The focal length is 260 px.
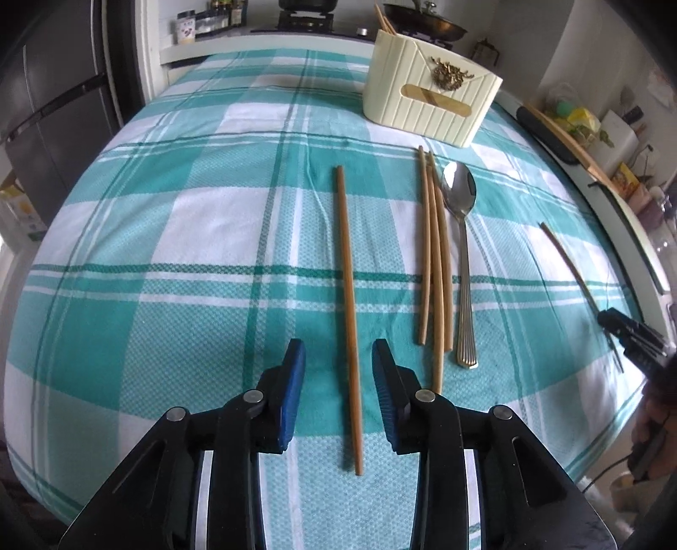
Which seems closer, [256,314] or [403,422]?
[403,422]

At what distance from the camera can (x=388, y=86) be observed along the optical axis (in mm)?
246

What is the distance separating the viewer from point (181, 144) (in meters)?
0.219

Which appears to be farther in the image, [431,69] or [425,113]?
[425,113]

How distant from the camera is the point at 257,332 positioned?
13.8 centimetres

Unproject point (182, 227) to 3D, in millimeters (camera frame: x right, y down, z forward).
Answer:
(-113, -38, 166)

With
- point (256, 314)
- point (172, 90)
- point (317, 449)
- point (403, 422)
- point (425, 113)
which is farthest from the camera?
point (172, 90)

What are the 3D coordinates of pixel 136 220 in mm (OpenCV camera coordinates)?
(-162, -49, 163)

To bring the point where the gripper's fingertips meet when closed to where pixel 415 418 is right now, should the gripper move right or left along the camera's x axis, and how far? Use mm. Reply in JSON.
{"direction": "right", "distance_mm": 25}

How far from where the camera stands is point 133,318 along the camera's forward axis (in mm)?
126

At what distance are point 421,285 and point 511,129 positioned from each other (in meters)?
0.602

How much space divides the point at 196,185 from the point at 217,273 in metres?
0.096

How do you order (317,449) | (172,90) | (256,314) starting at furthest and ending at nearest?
(172,90) → (256,314) → (317,449)

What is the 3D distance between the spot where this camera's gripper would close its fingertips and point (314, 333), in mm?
19

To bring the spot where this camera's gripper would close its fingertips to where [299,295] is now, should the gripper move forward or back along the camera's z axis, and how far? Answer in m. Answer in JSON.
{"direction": "forward", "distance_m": 0.024}

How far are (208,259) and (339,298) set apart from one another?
89 millimetres

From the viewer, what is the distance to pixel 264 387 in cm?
8.3

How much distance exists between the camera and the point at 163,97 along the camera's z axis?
29.2 centimetres

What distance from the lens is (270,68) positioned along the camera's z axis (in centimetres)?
39.0

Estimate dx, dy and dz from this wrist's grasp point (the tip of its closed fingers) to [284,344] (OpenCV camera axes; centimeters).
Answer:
(-2.8, 0.0, 0.7)

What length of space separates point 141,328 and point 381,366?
0.138 m

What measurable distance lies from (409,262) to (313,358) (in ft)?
0.315

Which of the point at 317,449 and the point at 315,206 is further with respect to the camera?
the point at 315,206

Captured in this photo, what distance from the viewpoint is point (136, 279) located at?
5.48 inches

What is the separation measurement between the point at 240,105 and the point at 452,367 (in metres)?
0.374

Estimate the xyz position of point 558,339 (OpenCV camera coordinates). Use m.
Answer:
(0.201, 0.054, 0.169)

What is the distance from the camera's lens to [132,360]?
113 millimetres
